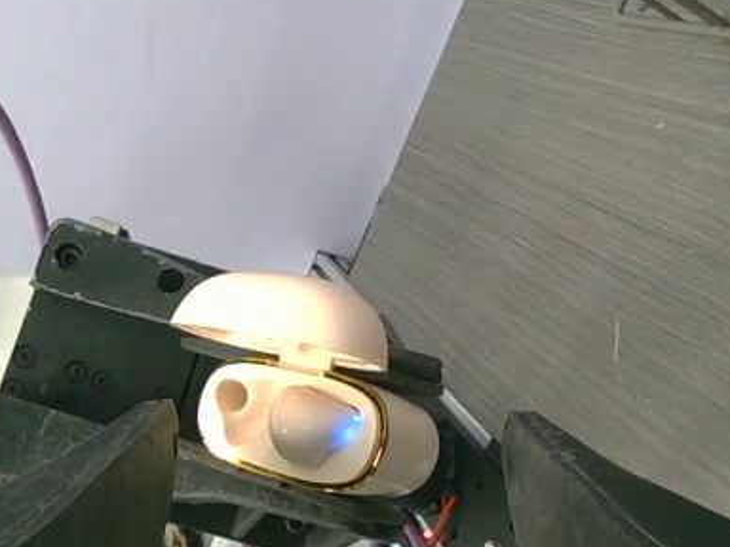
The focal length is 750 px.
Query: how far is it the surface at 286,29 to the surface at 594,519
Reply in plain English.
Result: About 62.6 cm apart.
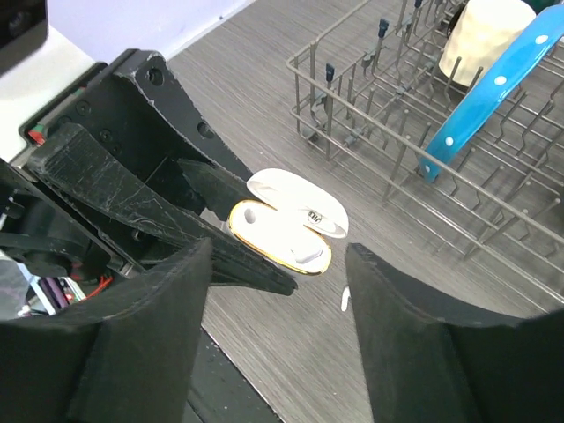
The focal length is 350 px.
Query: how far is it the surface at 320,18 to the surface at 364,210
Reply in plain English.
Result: About 38.4 cm apart.
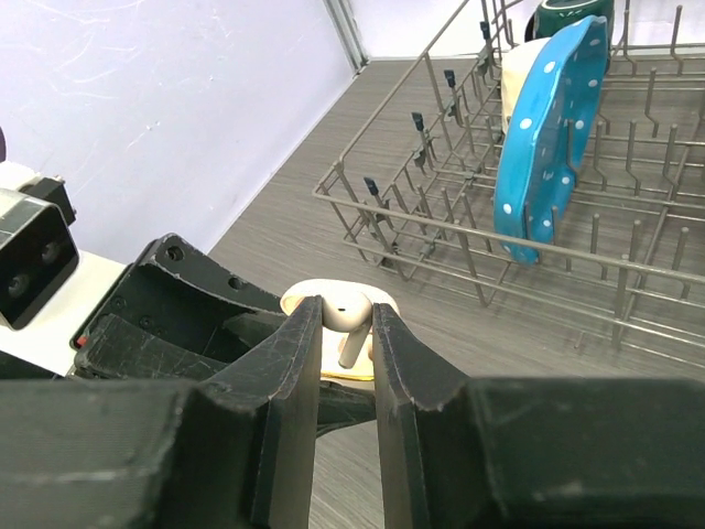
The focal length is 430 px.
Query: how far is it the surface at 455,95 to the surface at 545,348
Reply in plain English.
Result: About 31.5 cm apart.
